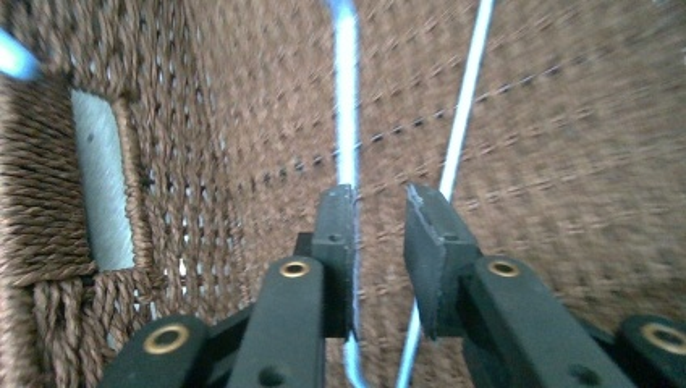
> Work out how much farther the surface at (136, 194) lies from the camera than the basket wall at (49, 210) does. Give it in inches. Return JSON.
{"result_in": 1.6}
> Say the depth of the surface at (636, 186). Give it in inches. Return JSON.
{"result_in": 6.2}
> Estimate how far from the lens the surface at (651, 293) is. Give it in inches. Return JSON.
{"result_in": 6.0}
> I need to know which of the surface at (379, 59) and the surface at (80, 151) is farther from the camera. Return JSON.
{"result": "surface at (379, 59)"}
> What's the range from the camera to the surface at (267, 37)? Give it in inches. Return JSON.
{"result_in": 8.9}
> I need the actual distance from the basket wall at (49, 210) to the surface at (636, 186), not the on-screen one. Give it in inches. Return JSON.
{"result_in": 9.4}
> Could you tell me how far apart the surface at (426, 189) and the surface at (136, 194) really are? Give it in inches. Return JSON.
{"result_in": 5.3}
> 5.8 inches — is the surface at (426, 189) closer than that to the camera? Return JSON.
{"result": true}
